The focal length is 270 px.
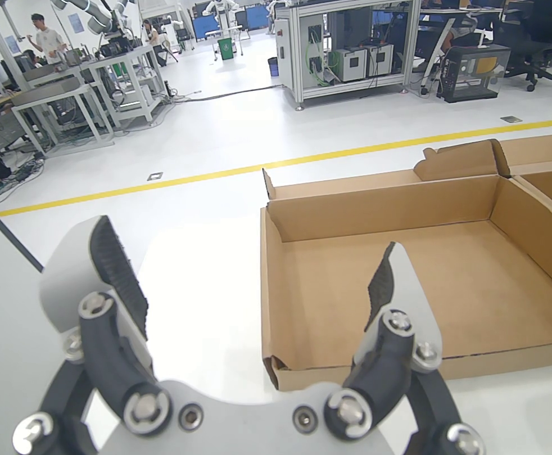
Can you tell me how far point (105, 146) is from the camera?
9.640ft

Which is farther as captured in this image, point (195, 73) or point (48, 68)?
point (195, 73)

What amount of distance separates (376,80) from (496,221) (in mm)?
3088

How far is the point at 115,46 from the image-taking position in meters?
2.965

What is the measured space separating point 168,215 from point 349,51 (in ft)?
8.078

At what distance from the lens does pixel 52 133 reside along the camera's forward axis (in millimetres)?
3135

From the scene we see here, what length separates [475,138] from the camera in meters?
2.122

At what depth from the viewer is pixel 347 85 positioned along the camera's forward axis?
292.4 cm

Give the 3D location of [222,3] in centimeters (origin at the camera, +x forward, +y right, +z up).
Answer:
(528.7, -107.1, 461.4)

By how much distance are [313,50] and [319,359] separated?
321.2cm

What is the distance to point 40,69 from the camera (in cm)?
288.8

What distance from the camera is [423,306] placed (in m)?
0.093

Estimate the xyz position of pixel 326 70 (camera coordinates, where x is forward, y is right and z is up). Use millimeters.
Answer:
(2965, 547, 1709)

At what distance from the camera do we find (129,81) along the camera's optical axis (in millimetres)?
3209

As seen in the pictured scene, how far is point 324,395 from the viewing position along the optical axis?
0.064 metres

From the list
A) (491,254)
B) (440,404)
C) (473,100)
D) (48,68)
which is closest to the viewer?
(440,404)

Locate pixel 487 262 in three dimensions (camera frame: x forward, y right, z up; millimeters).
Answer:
(336, 253, -41)

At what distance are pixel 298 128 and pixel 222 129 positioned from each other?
821 mm

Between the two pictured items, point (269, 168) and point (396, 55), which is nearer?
point (269, 168)

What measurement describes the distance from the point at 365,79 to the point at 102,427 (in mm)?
3445

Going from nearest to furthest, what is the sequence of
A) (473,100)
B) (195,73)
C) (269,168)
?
(269,168), (473,100), (195,73)

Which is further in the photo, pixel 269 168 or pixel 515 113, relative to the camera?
pixel 515 113

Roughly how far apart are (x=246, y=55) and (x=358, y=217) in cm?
604.0
